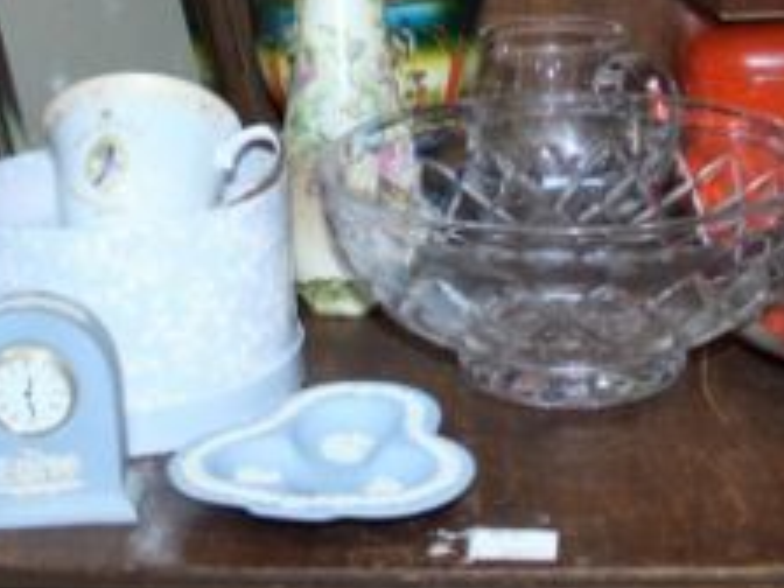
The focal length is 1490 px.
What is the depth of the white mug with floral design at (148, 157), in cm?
70.7
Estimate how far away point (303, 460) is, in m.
0.667
